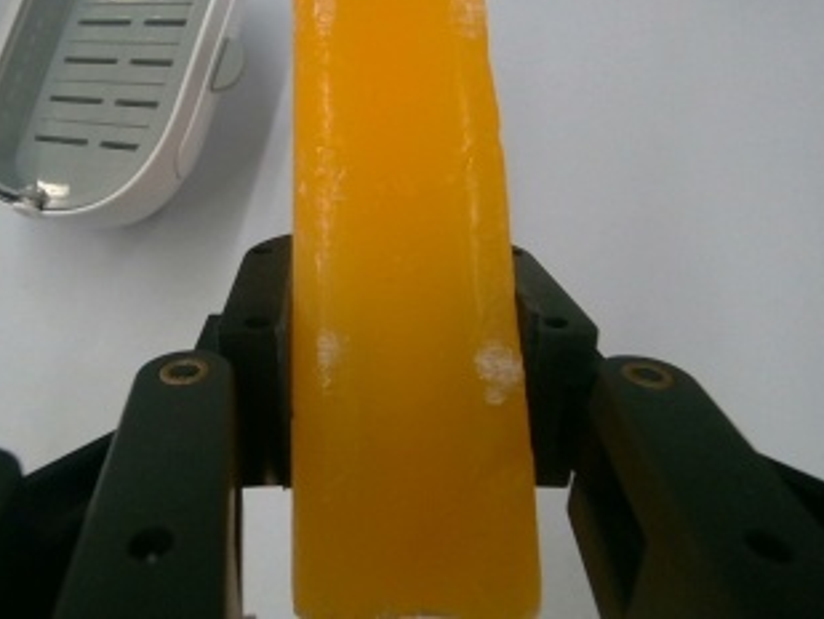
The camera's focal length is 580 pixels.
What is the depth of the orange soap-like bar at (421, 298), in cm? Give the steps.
Real size: about 3.3 cm
Endpoints: (293, 300), (512, 297)
Size in the image = sqrt((512 - 293)^2 + (300 - 297)^2) = 219 px
Distance = focal length * real size / size in the image = 580 * 3.3 / 219 = 8.7 cm
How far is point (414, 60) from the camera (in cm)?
9.7
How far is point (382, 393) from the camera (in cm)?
8.3
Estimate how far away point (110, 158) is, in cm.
19.5
